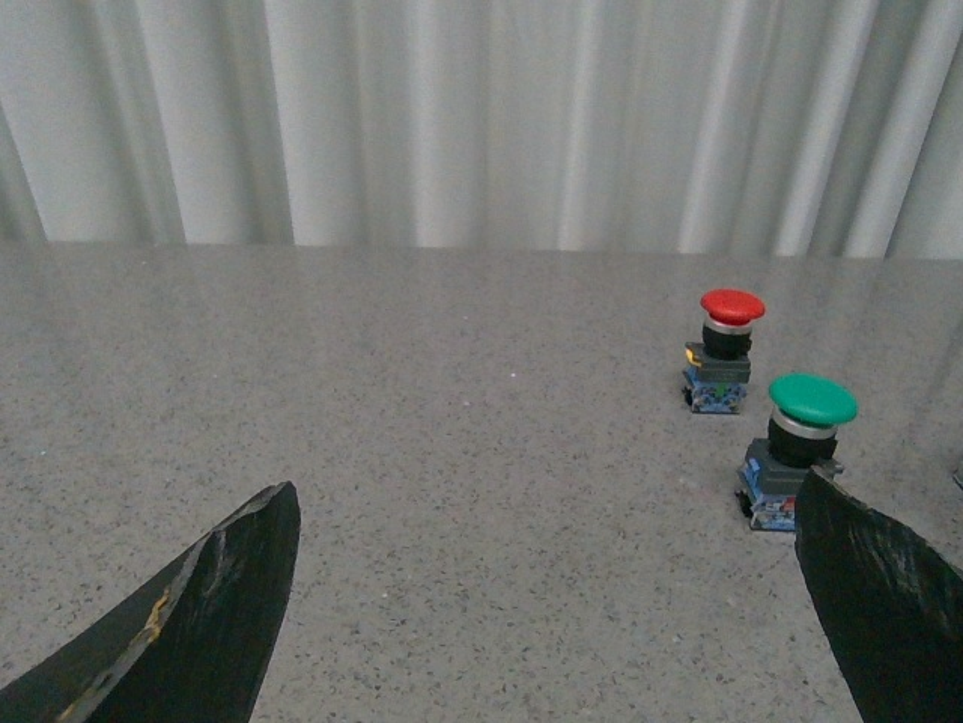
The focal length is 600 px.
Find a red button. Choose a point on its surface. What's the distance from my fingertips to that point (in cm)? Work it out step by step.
Where the fingertips would meet: pixel (541, 479), depth ≈ 10.2 cm
Red button: pixel (733, 308), depth ≈ 36.0 cm
Forward = object depth − fingertip depth = 36.0 − 10.2 = 25.8 cm
Right of the fingertips ≈ 14.1 cm
Down from the fingertips ≈ -5.6 cm
Straight-line distance = √(forward² + right² + down²) = √(25.8² + 14.1² + (-5.6)²) = 29.9 cm
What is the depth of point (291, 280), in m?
0.595
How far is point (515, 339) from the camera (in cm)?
48.7
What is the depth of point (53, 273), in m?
0.605
